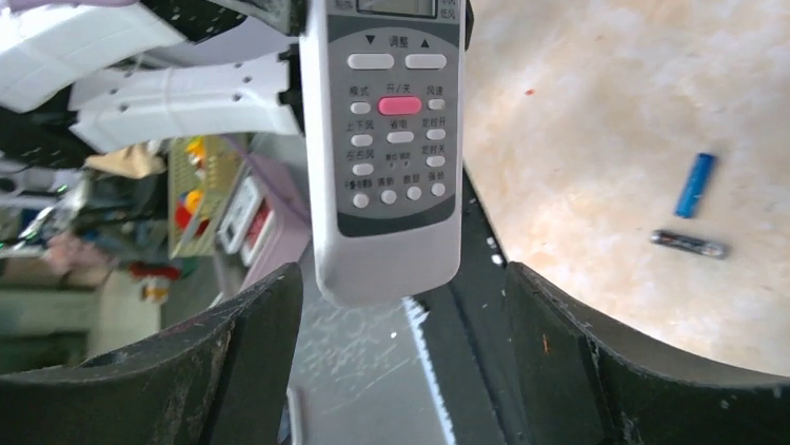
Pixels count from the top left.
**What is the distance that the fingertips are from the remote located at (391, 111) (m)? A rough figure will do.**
The fingertips are 0.05 m from the remote located at (391, 111).

